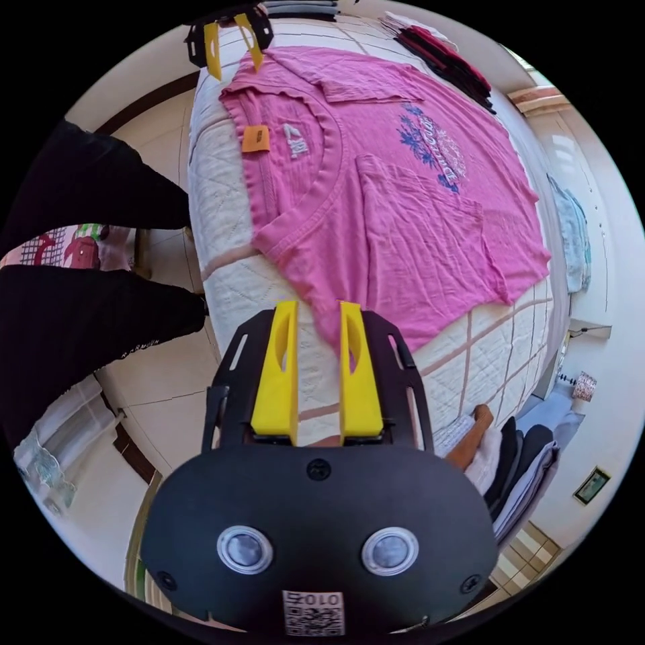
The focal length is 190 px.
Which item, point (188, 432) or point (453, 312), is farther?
point (188, 432)

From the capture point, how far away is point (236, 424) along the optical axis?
6.1 centimetres

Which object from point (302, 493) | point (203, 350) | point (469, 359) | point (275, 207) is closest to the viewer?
point (302, 493)

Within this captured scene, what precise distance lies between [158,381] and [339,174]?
41.69 inches

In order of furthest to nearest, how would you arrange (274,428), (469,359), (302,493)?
(469,359)
(274,428)
(302,493)

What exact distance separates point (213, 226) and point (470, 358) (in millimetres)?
393

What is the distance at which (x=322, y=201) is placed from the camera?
157 millimetres

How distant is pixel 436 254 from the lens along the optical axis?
0.187 m

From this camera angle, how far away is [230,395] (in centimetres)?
6.9

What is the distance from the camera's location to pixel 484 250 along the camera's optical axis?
0.201 metres

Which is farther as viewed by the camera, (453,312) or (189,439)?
(189,439)

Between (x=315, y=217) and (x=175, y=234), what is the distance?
0.836 metres

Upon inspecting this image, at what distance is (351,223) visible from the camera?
167mm

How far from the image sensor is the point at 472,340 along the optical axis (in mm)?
245

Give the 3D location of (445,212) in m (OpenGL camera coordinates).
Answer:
(0.149, 0.144, -0.177)

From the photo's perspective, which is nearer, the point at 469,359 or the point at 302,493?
the point at 302,493

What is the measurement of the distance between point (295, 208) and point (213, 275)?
0.330 feet

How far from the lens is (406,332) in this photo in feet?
0.660

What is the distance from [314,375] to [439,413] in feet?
0.754

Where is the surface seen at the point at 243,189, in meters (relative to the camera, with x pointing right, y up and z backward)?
(-0.077, 0.134, -0.141)

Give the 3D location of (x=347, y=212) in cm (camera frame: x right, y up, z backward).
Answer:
(2.3, 11.5, -16.4)

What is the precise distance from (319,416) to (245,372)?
0.148 metres

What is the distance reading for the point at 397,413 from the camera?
0.065 meters
